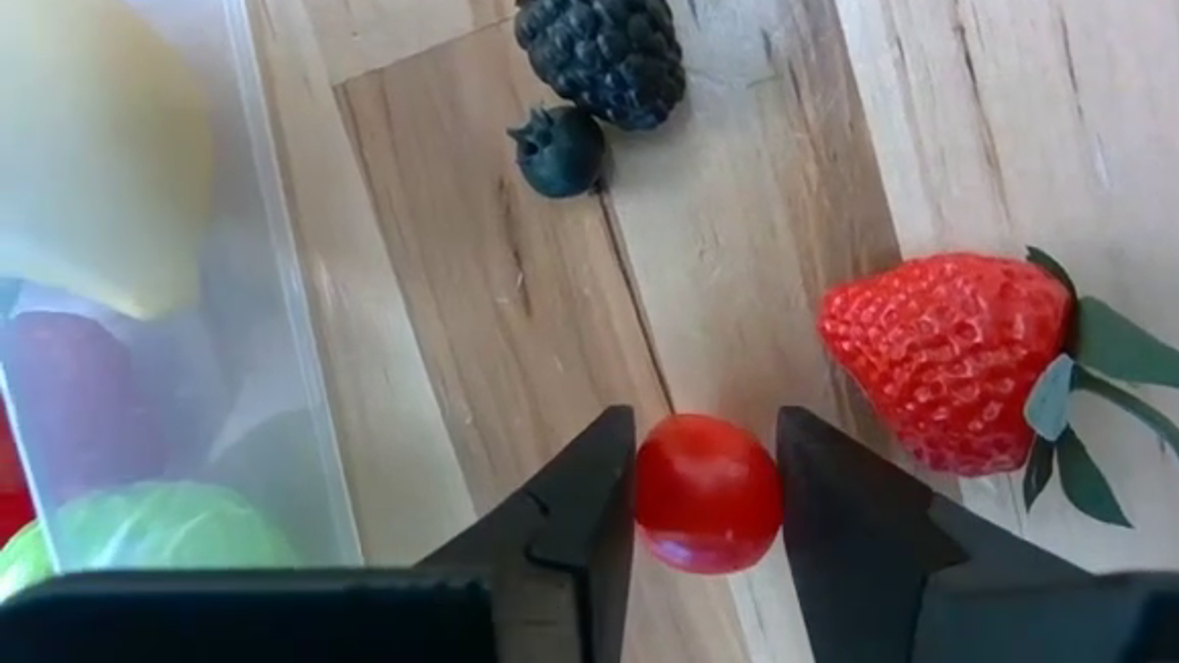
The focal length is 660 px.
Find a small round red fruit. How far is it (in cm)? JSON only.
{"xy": [706, 492], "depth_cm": 9.6}
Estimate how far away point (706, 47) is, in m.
0.107
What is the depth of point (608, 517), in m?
0.069
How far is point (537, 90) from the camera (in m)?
0.112
